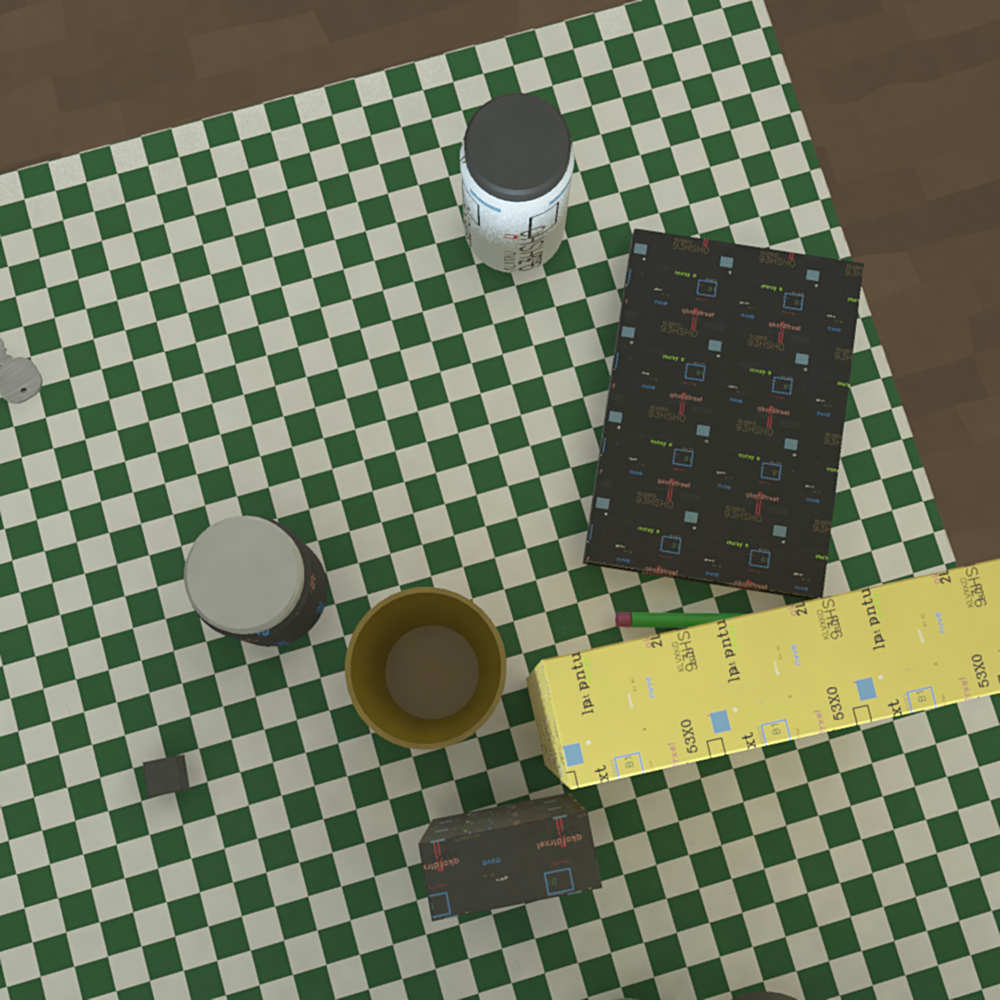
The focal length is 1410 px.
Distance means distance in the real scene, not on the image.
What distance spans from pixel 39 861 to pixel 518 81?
57.1 cm

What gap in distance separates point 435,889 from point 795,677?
0.711 feet

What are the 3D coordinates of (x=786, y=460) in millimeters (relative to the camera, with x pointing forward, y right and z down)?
(859, 175, -24)

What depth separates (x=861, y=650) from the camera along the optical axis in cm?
57.5

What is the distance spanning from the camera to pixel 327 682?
33.80 inches

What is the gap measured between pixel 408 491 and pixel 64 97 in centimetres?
113.6

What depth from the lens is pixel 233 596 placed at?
0.76 m

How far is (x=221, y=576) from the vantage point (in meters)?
0.76

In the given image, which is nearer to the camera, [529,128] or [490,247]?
[529,128]

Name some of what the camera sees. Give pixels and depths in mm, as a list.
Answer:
- jar [516,181]: 765 mm
- pen [669,619]: 856 mm

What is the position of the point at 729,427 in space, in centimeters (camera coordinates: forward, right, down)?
(86.2, 14.0, -4.4)

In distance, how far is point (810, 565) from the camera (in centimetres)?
84.9

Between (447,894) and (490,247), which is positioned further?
(490,247)

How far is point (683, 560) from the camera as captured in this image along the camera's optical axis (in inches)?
33.45

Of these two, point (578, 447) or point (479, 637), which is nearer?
point (479, 637)

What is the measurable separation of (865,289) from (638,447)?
97.8 cm

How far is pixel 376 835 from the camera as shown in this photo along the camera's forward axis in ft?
2.77

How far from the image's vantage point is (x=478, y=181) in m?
0.77
